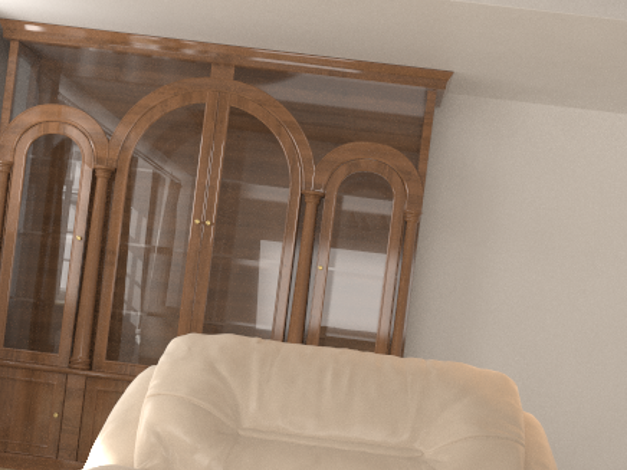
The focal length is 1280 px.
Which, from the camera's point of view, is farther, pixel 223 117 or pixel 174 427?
pixel 223 117

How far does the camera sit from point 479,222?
7116 mm

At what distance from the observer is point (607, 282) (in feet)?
23.2

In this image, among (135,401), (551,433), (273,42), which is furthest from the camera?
(551,433)

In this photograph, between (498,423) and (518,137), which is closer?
(498,423)

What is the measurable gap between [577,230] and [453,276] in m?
0.73

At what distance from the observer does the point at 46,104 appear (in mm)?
6701

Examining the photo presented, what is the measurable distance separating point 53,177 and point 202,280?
94 centimetres

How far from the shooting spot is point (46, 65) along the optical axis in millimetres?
6726

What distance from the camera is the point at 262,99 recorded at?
21.8ft

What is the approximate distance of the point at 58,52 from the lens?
673cm

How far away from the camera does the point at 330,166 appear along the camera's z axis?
6.61m

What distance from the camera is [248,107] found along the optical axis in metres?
6.65

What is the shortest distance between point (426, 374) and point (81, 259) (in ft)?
12.0

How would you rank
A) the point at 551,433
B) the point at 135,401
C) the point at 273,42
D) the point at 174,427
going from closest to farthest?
the point at 174,427
the point at 135,401
the point at 273,42
the point at 551,433

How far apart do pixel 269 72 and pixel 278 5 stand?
3.41ft

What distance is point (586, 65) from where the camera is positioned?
6.04 m

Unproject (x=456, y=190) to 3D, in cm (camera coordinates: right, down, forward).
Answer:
(80, -25, 714)

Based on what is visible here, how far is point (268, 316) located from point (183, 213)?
0.69 m

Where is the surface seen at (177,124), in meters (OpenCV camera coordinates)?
(-0.70, -0.57, 6.67)

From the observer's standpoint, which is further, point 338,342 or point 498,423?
point 338,342

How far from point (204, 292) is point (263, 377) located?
3.37 metres

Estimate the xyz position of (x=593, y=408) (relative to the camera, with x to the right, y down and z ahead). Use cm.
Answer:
(155, 97, 701)
